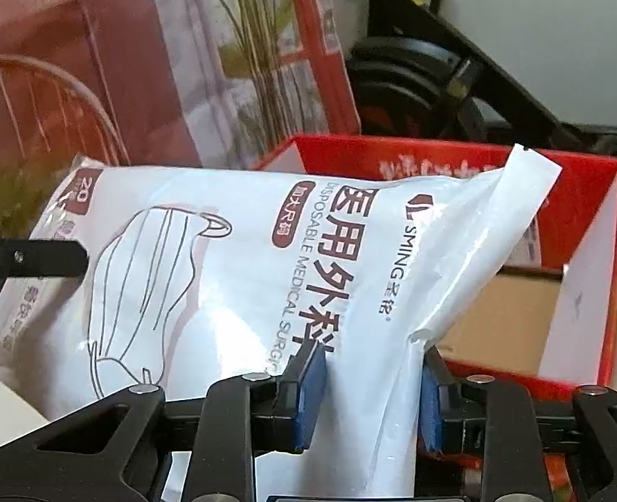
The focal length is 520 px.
**Question:** How far away from the viewer does the point at (28, 258) sit?
**Answer:** 20.6 centimetres

**Question:** How far away from the viewer does the point at (296, 323) sit?
**Answer:** 16.9 centimetres

**Question:** How far away from the viewer does the point at (194, 371) sit?
**Answer:** 18.2 centimetres

**Question:** How far away from the viewer does the point at (70, 117) sit?
**Answer:** 52.7 centimetres

**Question:** How far away from the viewer does the point at (49, 339) sit?
**Answer:** 23.2 centimetres

**Question:** How far away from the viewer does the point at (427, 233) sit?
**Answer:** 16.0 centimetres

